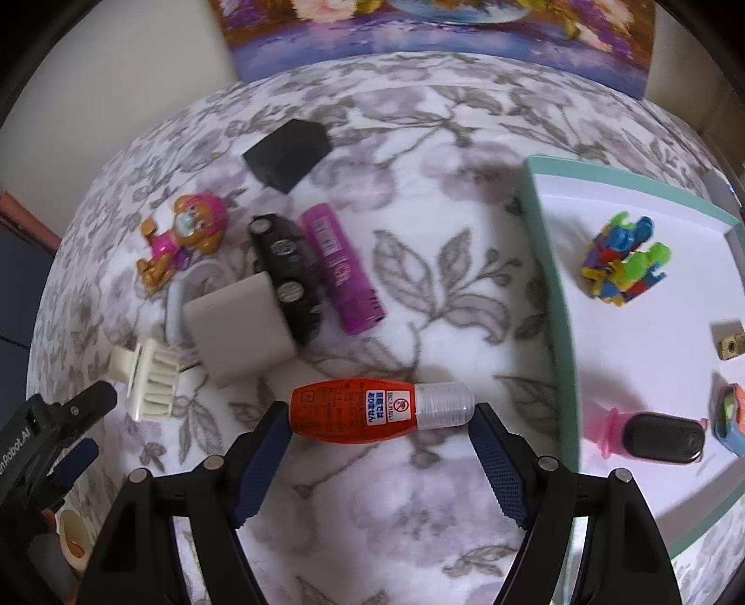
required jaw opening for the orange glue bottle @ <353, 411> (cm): 2.4
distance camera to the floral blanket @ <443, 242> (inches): 5.7
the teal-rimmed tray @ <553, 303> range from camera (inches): 4.3
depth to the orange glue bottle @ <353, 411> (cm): 10.3
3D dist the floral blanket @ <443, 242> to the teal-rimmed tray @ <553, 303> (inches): 2.6
